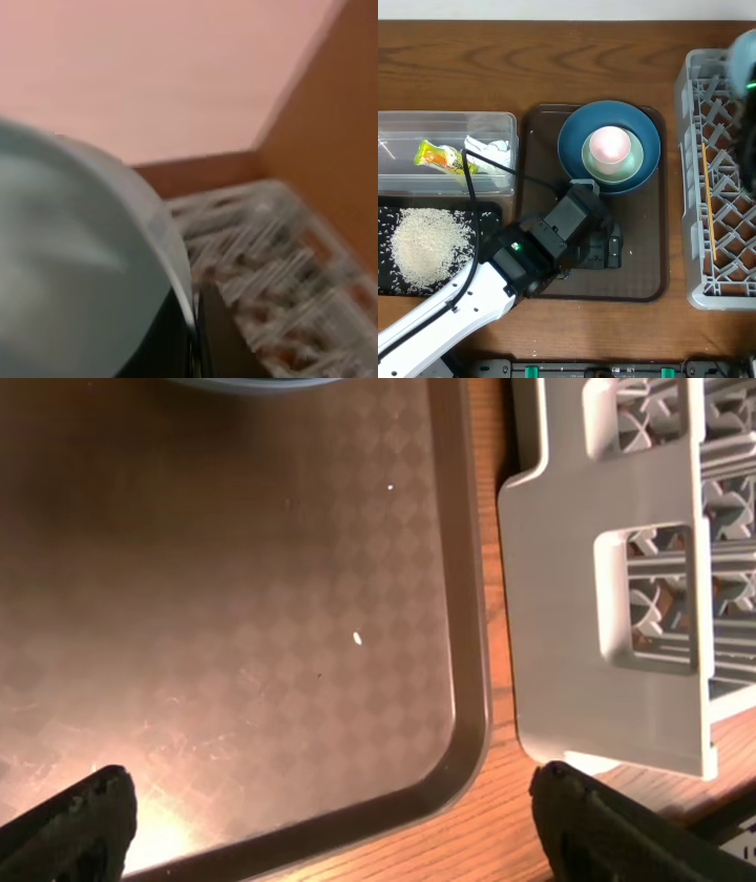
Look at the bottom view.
Quick one: is the brown serving tray at pixel (154, 578) leftward of the tool tip?
Options: No | Yes

Yes

Along the gripper's forward direction, how far do the fingertips have left to the brown serving tray at pixel (154, 578)?
Options: 4.5 inches | 8.4 inches

4.5 inches

